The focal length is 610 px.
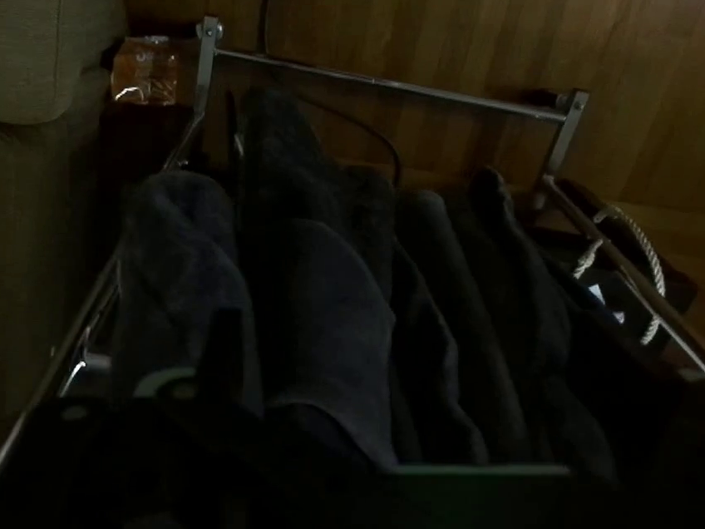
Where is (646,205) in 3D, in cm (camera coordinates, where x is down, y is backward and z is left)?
(-13.6, -147.6, -66.6)

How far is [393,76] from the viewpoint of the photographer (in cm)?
128.1

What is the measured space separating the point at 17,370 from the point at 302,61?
0.79 metres

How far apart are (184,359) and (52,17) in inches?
27.14

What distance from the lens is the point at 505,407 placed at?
500 mm

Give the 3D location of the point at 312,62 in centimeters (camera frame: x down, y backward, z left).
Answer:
(-41.2, -124.6, 8.5)

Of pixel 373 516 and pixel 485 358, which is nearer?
pixel 373 516

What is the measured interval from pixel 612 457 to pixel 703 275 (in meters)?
1.27

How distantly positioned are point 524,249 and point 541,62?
76.3cm

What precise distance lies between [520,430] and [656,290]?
1.658 ft

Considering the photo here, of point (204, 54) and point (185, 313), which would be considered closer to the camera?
point (185, 313)

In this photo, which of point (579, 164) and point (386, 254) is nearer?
point (386, 254)

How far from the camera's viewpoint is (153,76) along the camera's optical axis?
3.819ft

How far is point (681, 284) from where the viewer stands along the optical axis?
102.8 centimetres

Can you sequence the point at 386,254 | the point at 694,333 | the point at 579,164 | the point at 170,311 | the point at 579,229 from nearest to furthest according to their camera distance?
the point at 170,311, the point at 386,254, the point at 694,333, the point at 579,229, the point at 579,164

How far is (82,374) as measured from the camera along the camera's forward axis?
0.50 meters

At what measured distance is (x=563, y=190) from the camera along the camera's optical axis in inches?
51.68

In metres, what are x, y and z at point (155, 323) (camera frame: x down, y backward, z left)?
(0.024, -0.237, 0.079)

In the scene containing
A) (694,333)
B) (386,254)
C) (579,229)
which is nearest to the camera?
(386,254)

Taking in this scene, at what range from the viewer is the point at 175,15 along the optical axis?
117.2 cm

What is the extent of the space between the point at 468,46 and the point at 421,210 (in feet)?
2.24

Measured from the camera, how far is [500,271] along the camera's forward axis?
0.66 meters

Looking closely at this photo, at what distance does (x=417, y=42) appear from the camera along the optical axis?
4.114 feet
